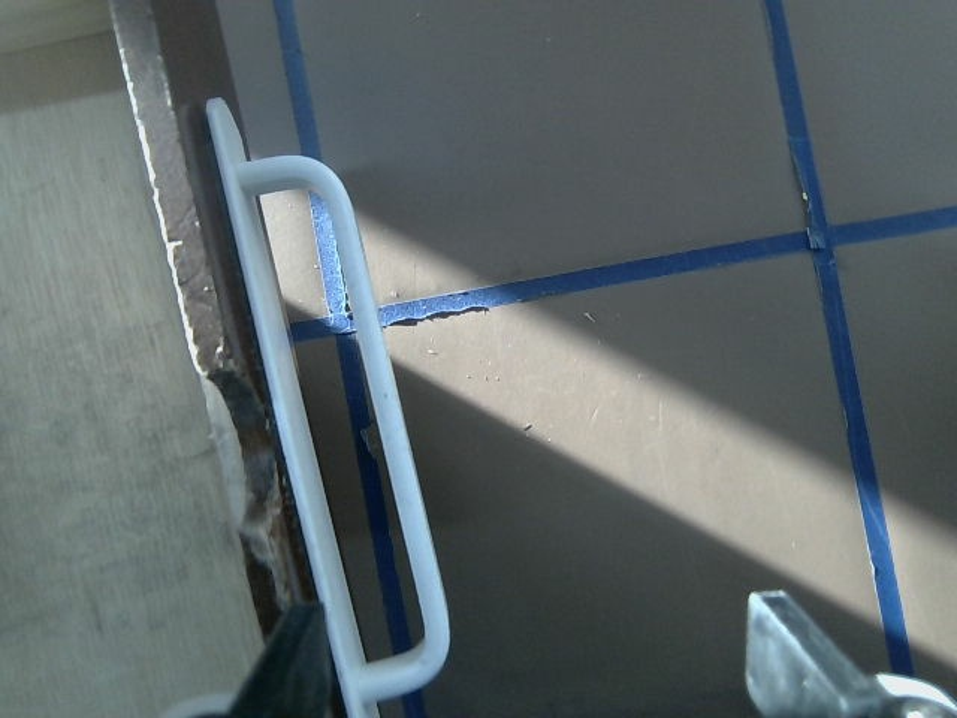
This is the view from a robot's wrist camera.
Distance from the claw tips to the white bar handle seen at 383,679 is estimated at 7.0cm.
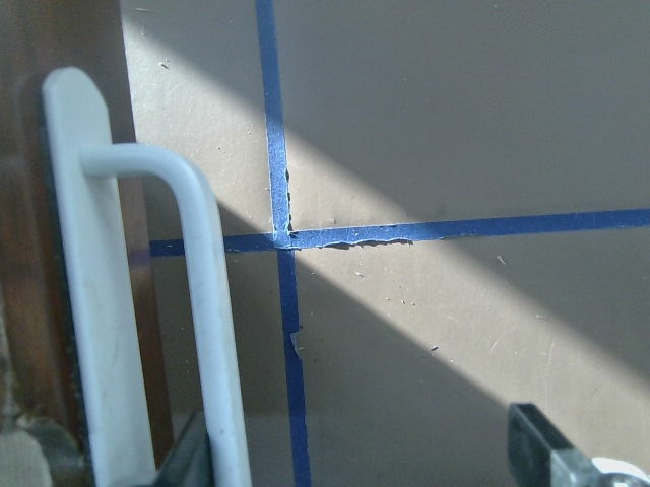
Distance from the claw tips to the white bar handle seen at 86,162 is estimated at 11.5cm.
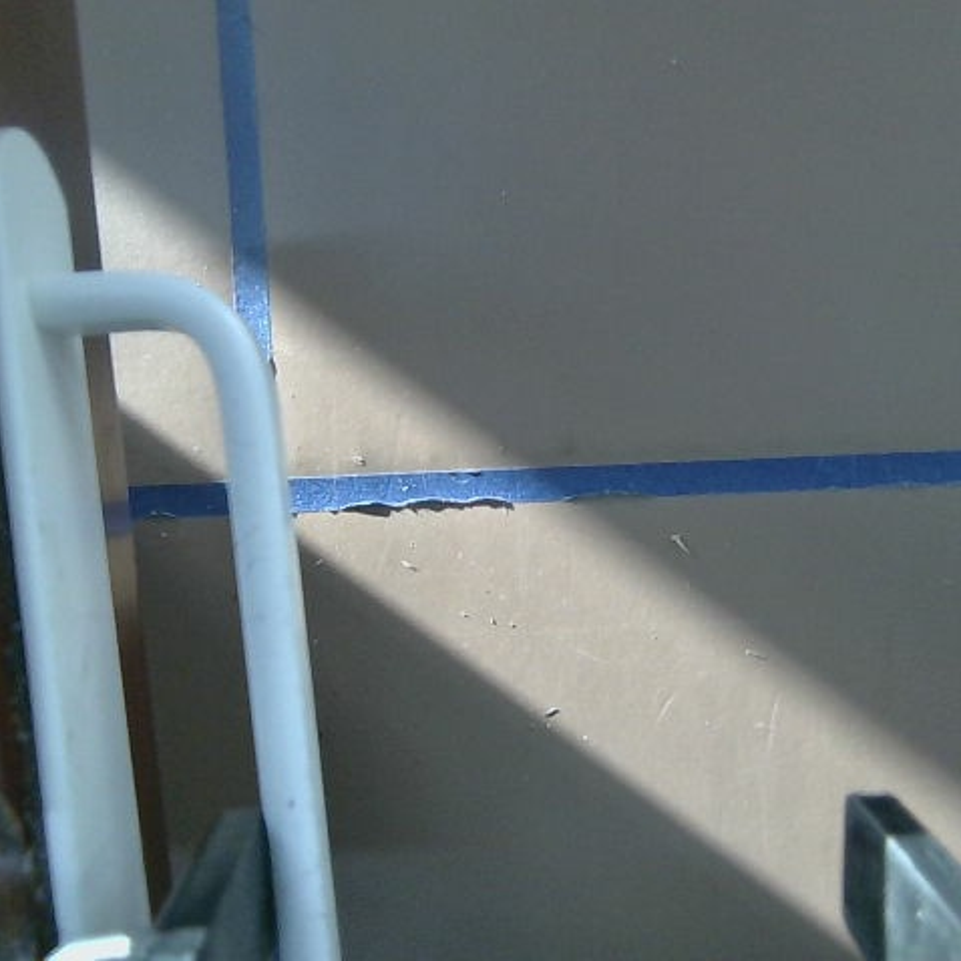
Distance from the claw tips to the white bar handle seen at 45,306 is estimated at 11.3cm.
